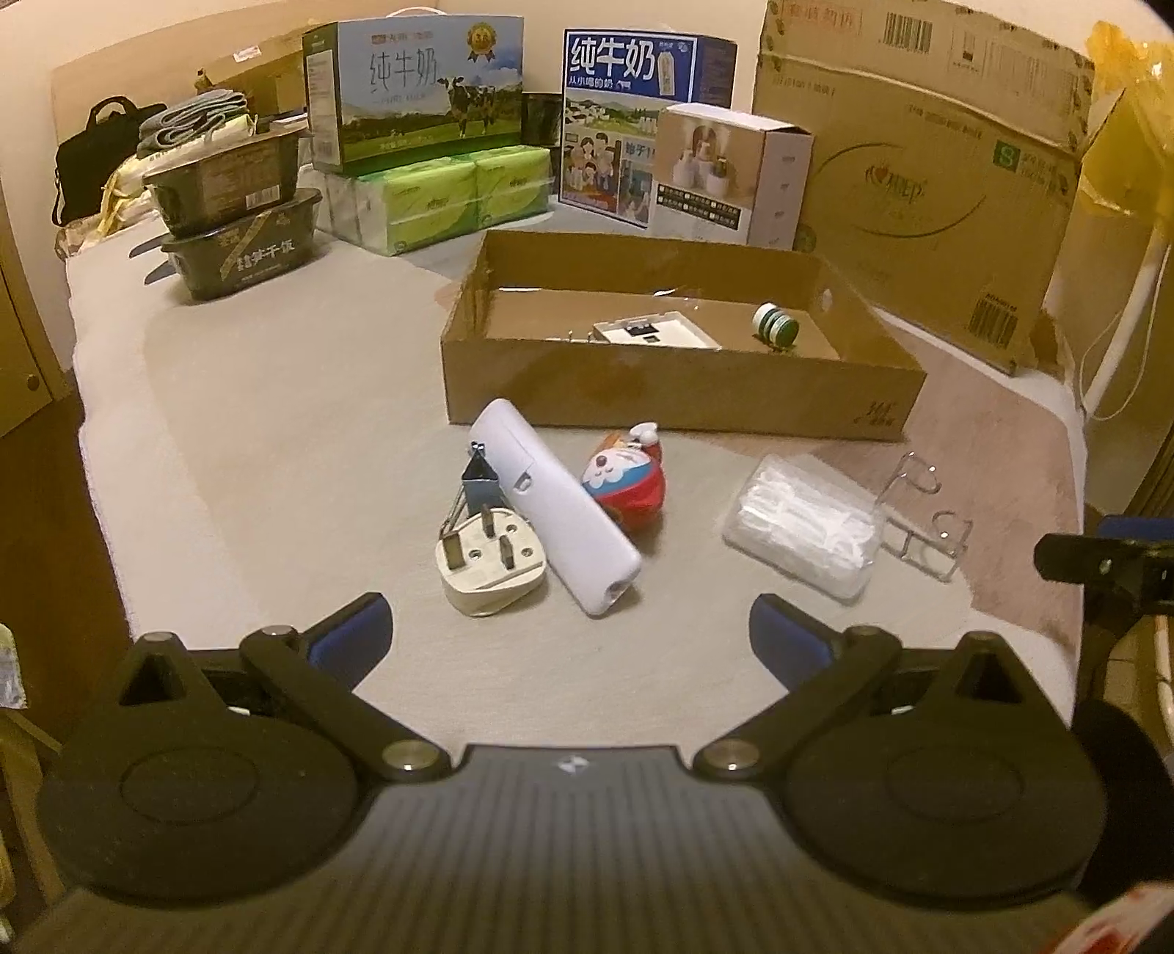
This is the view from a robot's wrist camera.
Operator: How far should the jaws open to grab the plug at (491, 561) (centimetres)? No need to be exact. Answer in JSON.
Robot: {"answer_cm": 5}
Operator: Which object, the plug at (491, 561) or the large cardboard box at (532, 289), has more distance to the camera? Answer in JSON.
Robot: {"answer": "large cardboard box"}
